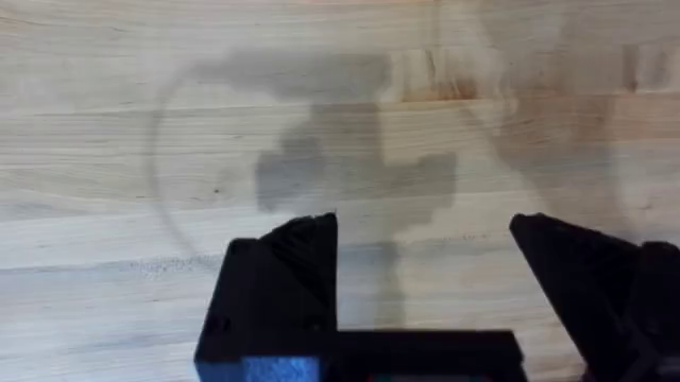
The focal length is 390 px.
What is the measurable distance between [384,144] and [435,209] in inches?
3.35

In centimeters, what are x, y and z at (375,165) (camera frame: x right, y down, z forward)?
(3.7, -2.9, 37.3)

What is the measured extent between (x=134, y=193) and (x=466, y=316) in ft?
1.182

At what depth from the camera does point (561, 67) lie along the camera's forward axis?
371 millimetres

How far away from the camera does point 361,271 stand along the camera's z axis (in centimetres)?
39.6

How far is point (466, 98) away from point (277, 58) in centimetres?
18.0

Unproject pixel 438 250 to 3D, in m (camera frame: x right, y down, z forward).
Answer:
(0.105, 0.058, 0.400)

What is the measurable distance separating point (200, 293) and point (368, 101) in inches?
9.79

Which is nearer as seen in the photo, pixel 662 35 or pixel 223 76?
pixel 223 76

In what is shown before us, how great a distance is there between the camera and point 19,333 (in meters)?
0.374

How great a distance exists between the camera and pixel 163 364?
0.396m

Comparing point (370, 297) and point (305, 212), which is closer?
point (305, 212)

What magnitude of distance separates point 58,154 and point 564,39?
18.69 inches

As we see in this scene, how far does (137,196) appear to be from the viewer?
0.357 m

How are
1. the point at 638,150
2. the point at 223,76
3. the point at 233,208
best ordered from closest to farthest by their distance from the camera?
the point at 223,76 → the point at 233,208 → the point at 638,150

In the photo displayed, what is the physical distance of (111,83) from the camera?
33.3 cm

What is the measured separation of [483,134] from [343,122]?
0.454ft

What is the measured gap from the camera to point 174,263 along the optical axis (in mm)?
375

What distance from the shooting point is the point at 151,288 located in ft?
1.239

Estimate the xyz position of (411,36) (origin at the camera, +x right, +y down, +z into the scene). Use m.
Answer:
(0.068, -0.143, 0.350)

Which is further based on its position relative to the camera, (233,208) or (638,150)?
(638,150)

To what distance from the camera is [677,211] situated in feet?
1.375

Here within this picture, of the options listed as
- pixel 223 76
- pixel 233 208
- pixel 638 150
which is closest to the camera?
pixel 223 76
